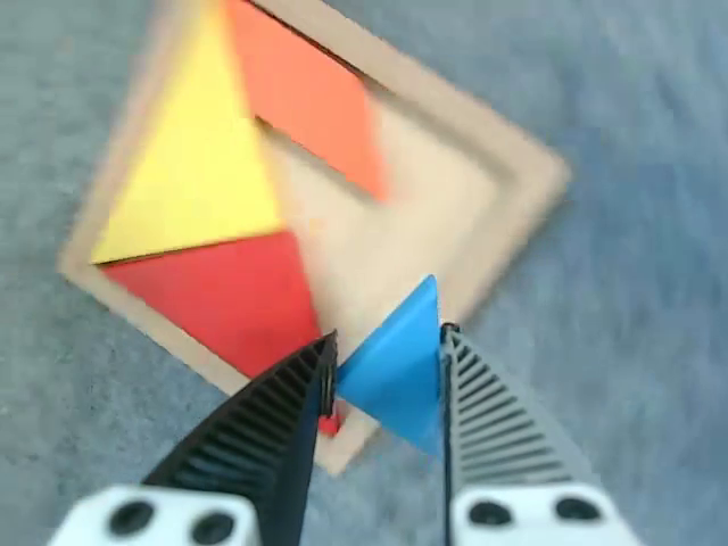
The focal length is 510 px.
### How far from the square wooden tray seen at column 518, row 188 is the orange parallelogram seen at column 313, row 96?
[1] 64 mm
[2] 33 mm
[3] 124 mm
[1] 64 mm

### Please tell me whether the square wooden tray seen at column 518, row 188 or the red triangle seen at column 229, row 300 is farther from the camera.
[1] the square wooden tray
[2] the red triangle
[2] the red triangle

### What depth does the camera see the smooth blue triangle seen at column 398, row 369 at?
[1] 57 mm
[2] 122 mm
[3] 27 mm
[2] 122 mm

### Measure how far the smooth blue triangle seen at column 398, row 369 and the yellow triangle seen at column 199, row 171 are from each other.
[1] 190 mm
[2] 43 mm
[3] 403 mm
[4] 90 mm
[4] 90 mm

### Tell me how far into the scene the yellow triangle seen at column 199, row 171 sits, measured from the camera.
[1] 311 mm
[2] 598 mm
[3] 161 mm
[3] 161 mm

